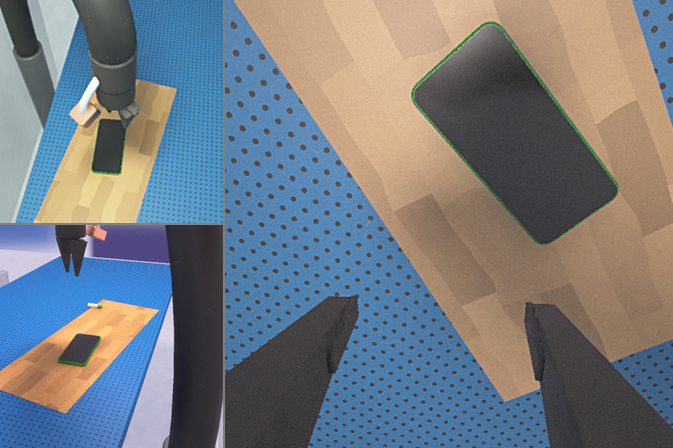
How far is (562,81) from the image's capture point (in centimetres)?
25.5

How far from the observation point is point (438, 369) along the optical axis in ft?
1.229

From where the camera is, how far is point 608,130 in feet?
0.881

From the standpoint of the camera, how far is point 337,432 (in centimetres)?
41.6

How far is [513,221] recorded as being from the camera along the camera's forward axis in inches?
11.93

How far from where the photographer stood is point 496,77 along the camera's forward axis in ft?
0.813

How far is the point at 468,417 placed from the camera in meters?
0.402

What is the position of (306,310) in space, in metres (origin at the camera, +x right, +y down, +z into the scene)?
(-0.121, 0.072, 0.348)

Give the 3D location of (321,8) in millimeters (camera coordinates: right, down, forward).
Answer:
(-79, -134, 241)

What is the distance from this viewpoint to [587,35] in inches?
9.52

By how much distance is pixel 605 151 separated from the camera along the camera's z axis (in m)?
0.276

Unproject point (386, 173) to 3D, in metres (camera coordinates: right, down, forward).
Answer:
(-0.045, -0.038, 0.288)
